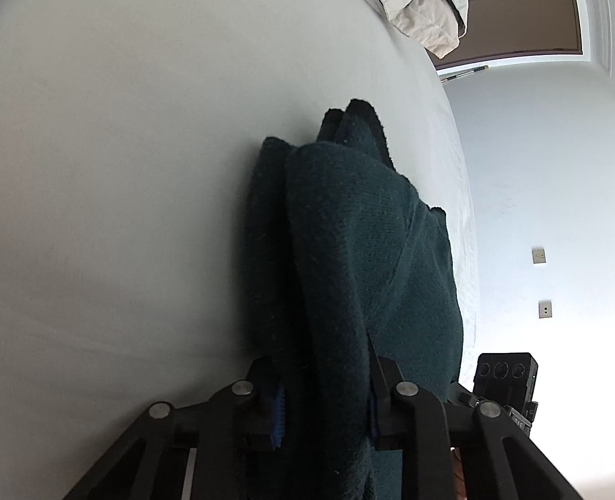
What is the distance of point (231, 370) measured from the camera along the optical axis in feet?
0.293

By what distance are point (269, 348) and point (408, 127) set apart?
1.119 ft

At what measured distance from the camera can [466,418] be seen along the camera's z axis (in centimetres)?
6.4

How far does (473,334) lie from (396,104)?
675 mm

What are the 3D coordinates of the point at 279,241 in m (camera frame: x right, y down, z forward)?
(-0.010, -0.003, 0.102)

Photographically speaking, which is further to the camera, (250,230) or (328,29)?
(328,29)

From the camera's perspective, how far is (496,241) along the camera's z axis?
141.5 centimetres

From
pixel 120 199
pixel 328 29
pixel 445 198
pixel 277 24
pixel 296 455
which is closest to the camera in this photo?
pixel 120 199

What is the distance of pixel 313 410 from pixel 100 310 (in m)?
0.080

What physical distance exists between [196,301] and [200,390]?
0.096 feet

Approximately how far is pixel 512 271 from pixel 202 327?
171.9 cm

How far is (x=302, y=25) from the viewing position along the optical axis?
0.509 feet

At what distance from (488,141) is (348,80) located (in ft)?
6.746

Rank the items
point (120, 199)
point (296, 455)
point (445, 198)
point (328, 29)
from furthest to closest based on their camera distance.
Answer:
point (445, 198) → point (328, 29) → point (296, 455) → point (120, 199)

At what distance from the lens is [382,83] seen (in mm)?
275

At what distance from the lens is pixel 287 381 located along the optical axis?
0.308 feet

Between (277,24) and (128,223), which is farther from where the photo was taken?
(277,24)

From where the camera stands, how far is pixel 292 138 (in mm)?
134

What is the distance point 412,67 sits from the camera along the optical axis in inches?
18.40

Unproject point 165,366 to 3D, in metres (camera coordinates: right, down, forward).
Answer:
(-0.043, 0.034, 0.070)

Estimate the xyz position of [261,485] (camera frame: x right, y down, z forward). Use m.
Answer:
(-0.020, 0.091, 0.079)

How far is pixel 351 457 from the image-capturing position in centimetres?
7.9

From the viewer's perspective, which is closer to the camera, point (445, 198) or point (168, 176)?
point (168, 176)
